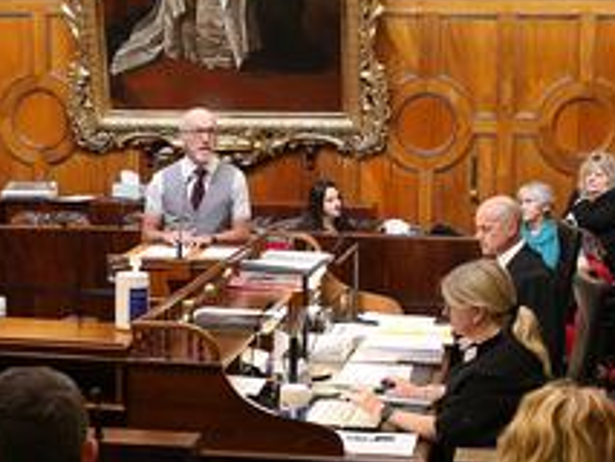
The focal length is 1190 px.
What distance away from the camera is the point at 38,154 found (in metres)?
9.49

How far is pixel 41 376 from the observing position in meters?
2.31

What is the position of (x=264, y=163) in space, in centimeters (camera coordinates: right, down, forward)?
(-33, -52, 911)

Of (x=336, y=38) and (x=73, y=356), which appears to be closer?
(x=73, y=356)

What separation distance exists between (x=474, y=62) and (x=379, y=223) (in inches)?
55.3

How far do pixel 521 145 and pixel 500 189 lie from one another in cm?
36

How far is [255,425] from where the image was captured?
12.0 ft

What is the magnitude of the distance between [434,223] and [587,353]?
13.2ft

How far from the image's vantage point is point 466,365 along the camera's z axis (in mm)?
3803

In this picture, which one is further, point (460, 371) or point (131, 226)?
point (131, 226)

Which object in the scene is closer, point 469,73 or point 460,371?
point 460,371

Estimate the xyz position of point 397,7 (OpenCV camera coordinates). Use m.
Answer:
(0.67, -1.67, 8.85)

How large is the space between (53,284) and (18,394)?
6.09 meters

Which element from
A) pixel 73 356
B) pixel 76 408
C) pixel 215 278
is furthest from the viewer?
pixel 215 278

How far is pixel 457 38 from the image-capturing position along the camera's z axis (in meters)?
8.83

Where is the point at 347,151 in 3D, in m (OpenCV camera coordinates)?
(0.31, -0.60, 8.97)

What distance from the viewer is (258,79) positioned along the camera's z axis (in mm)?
8879

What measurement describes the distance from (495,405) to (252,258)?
185 cm

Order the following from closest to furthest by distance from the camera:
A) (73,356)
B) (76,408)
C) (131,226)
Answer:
(76,408) < (73,356) < (131,226)

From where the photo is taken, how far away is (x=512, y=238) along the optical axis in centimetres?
499

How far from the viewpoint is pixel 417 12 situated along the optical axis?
884 centimetres

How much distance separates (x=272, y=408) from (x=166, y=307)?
0.51 meters

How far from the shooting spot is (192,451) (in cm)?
325
